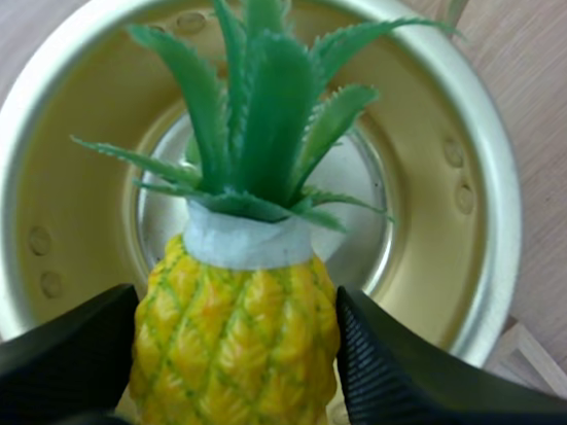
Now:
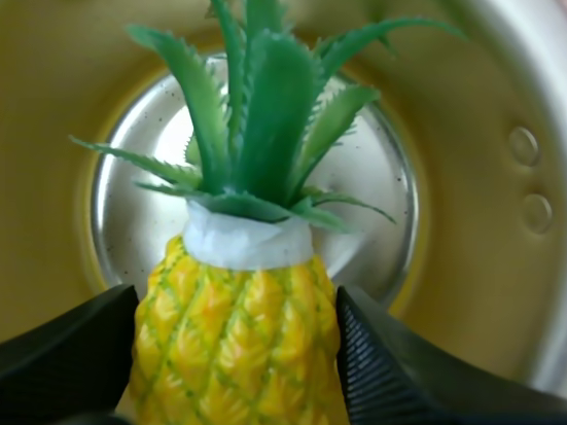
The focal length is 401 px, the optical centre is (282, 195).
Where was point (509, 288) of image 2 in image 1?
[451, 257]
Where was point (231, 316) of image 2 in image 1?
moved
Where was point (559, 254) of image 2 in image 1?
[478, 227]
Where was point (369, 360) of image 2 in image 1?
on the gripper
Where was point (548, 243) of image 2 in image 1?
[473, 220]
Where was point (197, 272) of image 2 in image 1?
moved
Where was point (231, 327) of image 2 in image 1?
moved
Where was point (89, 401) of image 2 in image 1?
on the gripper
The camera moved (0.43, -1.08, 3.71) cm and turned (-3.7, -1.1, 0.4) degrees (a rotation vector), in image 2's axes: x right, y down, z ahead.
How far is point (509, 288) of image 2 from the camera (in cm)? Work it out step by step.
In image 1: (451, 257)
Lens distortion: small
Corrected for the turn = (451, 257) rotated by (3.7, 1.1, -0.4) degrees = (459, 230)
Disparity in y = 230 - 288 = -58 px
Pixels from centre = 230 - 195 = 35 px
Depth = (focal length * move down - pixels from centre * move ahead) / disparity = (401 * (-1.08) - 35 * 3.71) / (-58) = (-433.08 - 129.85) / (-58) = -562.93 / (-58) = 9.7 cm
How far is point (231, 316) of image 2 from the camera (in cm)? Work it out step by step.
In image 1: it moved, so can't triangulate
Estimated depth: about 8.8 cm
